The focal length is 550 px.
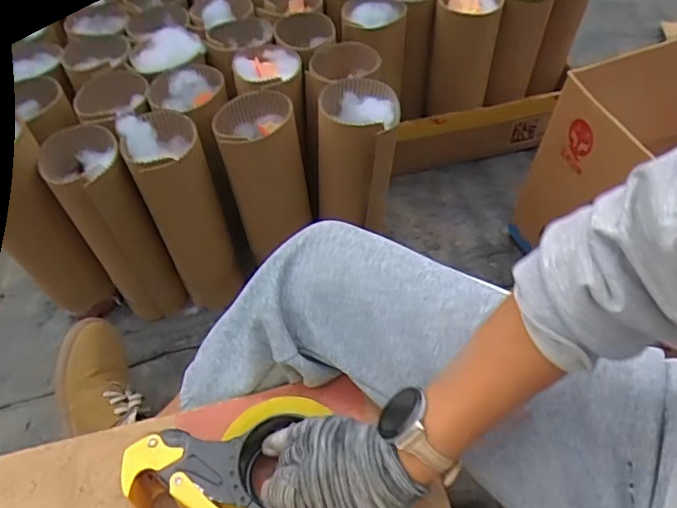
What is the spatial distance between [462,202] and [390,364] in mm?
552

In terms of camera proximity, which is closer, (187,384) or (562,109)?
(187,384)

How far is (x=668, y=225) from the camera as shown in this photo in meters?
0.270

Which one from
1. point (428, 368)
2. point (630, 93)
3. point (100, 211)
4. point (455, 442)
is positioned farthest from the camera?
point (630, 93)

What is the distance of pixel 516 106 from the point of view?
3.028 feet

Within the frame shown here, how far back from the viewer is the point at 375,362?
0.463 meters

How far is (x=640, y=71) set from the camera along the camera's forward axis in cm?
74.5

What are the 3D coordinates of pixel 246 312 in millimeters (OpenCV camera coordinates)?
(-85, 54, 505)

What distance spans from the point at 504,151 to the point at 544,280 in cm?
74.0

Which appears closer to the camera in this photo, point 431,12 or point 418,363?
point 418,363

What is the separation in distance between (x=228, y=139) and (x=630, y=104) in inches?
22.96

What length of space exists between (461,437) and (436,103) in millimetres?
763

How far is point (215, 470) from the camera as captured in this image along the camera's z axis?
1.363 ft

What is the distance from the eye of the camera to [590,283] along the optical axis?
30.1 cm

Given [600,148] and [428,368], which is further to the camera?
[600,148]

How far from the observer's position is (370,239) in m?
0.477

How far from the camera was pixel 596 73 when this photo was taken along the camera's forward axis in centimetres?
70.0

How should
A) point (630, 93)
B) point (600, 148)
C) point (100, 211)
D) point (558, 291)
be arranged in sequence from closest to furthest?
point (558, 291), point (100, 211), point (600, 148), point (630, 93)

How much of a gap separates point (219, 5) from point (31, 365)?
55.9 cm

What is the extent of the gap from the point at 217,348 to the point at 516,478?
0.915 feet

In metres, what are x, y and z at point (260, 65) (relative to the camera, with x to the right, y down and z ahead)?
(-0.097, -0.233, 0.675)

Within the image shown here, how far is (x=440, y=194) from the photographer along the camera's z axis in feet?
3.125

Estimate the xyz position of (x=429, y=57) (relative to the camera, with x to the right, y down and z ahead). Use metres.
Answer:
(0.143, -0.308, 0.859)
